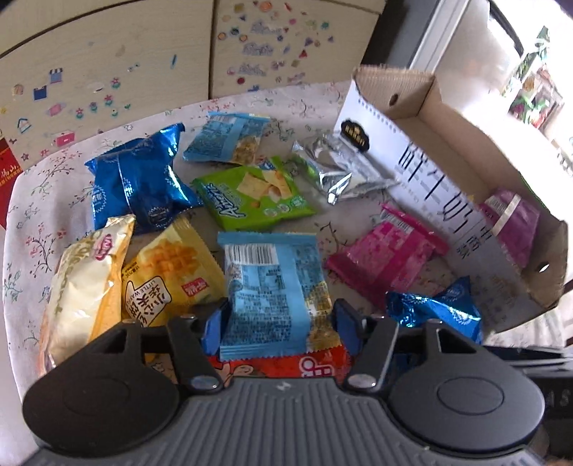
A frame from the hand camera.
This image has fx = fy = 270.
From the surface at 128,93 to the surface at 487,390 it is 34.6 centimeters.
From the lens, the surface at 160,194 is about 16.2 centimeters away.
The distance from the camera to the surface at 487,390 is 4.6 centimeters.
The direct distance between the surface at 118,134 and the surface at 139,172 works out to 14.7 centimeters.
The surface at 139,206 appears at a camera distance of 15.8 centimeters.
